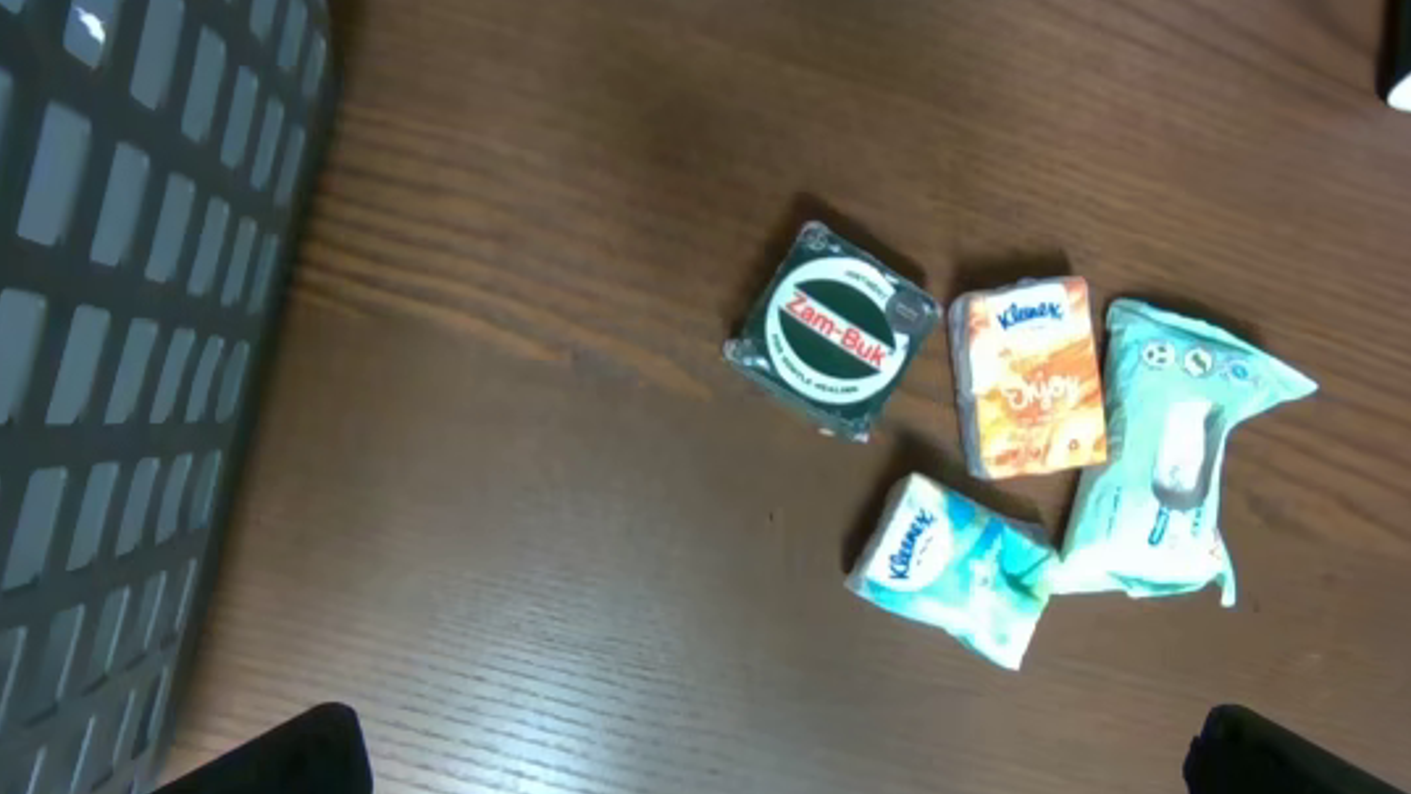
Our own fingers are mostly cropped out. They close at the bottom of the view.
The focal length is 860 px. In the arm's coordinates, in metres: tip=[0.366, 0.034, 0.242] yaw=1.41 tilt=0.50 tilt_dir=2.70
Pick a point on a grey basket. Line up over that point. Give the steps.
Grey basket: pixel (130, 95)
Spot straight below the gripper: (671, 550)
Offset right in the picture ~ -0.123 m
Offset up in the picture ~ 0.110 m
Picture right, in the arm's axes = (cos(yaw), sin(yaw)) = (cos(1.41), sin(1.41)) = (0.160, 0.987)
Picture up, in the arm's axes = (-sin(yaw), cos(yaw)) = (-0.987, 0.160)
Move = offset right * picture right + offset up * picture up = -0.123 * (0.160, 0.987) + 0.110 * (-0.987, 0.160) = (-0.128, -0.104) m
Goal = tip + move = (0.366, 0.034) + (-0.128, -0.104) = (0.238, -0.070) m
Distance to move = sqrt((-0.128)**2 + (-0.104)**2) = 0.165 m
Lined up to begin with (within 0.02 m)? 0.165 >= 0.02, so no
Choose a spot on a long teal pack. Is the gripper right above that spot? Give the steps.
Long teal pack: pixel (1194, 379)
Spot straight below the gripper: (671, 550)
Offset right in the picture ~ 0.201 m
Offset up in the picture ~ 0.070 m
Picture right, in the arm's axes = (cos(yaw), sin(yaw)) = (cos(1.41), sin(1.41)) = (0.160, 0.987)
Picture up, in the arm's axes = (-sin(yaw), cos(yaw)) = (-0.987, 0.160)
Move = offset right * picture right + offset up * picture up = 0.201 * (0.160, 0.987) + 0.070 * (-0.987, 0.160) = (-0.037, 0.210) m
Goal = tip + move = (0.366, 0.034) + (-0.037, 0.210) = (0.329, 0.244) m
Distance to move = sqrt((-0.037)**2 + 0.210**2) = 0.213 m
Lined up (within 0.02 m)? 0.213 >= 0.02, so no
